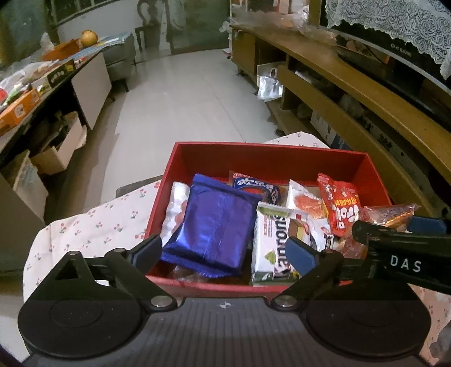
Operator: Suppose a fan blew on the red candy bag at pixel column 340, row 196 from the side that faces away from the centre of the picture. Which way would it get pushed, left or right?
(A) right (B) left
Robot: B
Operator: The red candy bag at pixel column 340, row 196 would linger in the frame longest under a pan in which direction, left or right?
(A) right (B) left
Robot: A
